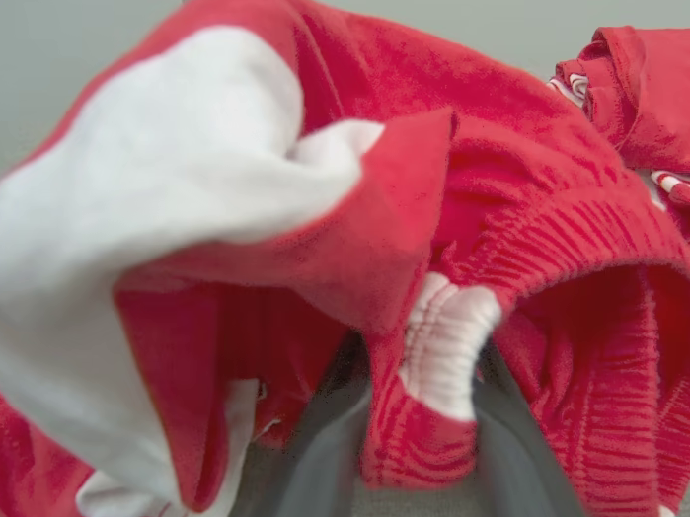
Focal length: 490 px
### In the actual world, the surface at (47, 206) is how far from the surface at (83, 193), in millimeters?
5 millimeters or so.

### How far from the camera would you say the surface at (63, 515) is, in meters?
0.114 meters from the camera.

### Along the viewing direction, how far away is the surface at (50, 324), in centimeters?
Somewhere near 7.2 centimeters.

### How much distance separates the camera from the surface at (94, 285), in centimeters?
Maybe 6.8 centimeters.

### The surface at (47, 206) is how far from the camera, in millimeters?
Around 67 millimeters.

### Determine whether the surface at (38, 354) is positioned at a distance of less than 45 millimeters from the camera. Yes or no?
No.

